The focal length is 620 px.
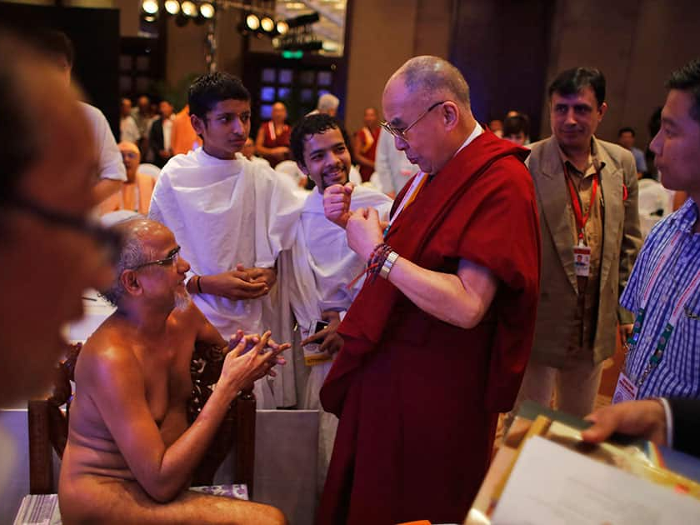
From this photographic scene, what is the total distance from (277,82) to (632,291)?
12.1 meters

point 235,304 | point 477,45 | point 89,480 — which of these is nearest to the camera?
point 89,480

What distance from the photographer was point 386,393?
1.83 m

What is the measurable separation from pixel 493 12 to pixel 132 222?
902 centimetres

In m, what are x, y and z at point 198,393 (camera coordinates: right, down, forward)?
(-0.48, 0.42, 1.95)

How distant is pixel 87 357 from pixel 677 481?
1338 mm

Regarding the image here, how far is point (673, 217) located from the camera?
159 cm

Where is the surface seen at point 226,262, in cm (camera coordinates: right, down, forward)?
(-48, 0, 240)

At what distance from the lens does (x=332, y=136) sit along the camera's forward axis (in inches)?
94.7

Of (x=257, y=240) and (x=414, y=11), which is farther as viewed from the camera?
(x=414, y=11)

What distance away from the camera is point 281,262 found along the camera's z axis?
2523 mm

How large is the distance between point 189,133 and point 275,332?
14.5 feet

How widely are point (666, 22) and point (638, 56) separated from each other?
554 millimetres

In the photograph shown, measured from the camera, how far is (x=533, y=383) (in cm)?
272

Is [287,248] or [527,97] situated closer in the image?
[287,248]

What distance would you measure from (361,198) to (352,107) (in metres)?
8.00

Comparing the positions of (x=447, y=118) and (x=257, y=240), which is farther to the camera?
(x=257, y=240)

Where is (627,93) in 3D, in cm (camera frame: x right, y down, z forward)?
(406, -247, 909)

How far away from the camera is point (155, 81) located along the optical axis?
514 inches

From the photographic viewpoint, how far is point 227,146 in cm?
239

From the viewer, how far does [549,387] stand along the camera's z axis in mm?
2728

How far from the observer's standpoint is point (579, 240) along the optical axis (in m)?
2.52

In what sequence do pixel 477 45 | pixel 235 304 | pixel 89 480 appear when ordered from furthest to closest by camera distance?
pixel 477 45, pixel 235 304, pixel 89 480
